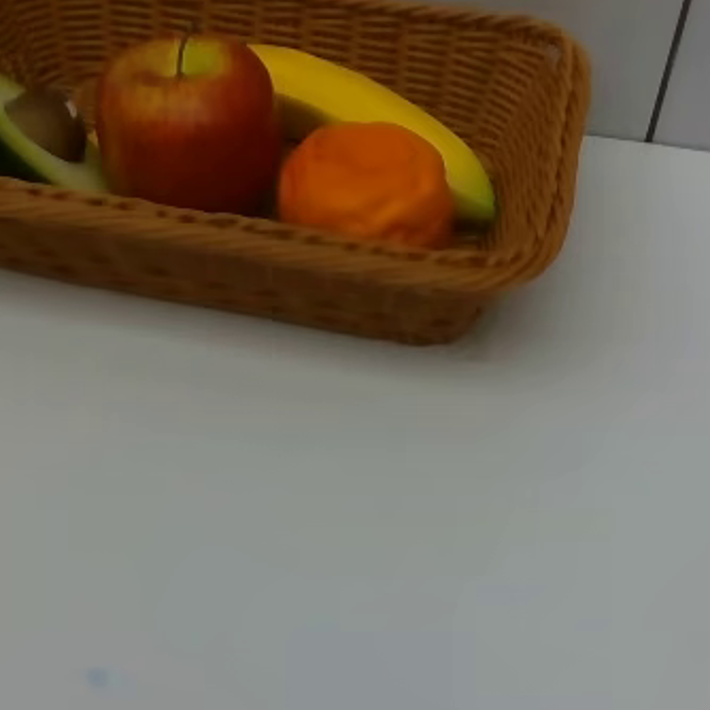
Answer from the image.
**Question:** False or true: from the camera, it is false that the apple is right of the orange @ <356, 179>?
**Answer:** true

**Question:** If the wrist rolled 180 degrees so the camera is upside down, would the orange @ <356, 179> show up to the right or left of the apple?
**Answer:** left

